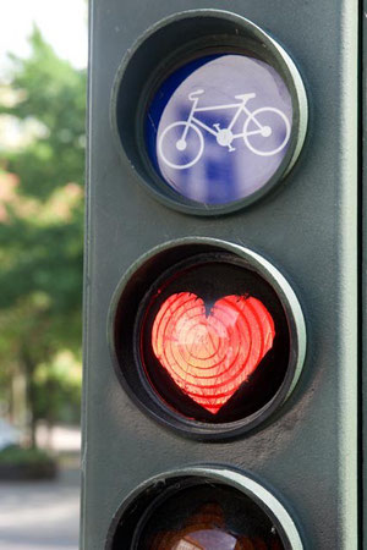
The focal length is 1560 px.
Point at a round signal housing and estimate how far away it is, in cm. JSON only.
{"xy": [208, 113], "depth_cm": 98.7}
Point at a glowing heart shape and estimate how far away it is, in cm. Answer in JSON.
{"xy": [212, 345], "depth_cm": 95.7}
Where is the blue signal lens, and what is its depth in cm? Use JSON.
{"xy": [219, 127], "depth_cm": 98.0}
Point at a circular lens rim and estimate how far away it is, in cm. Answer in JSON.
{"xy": [157, 76], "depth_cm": 101.7}
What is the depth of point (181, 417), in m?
0.968
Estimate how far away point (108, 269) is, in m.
1.002
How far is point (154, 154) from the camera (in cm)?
100.6
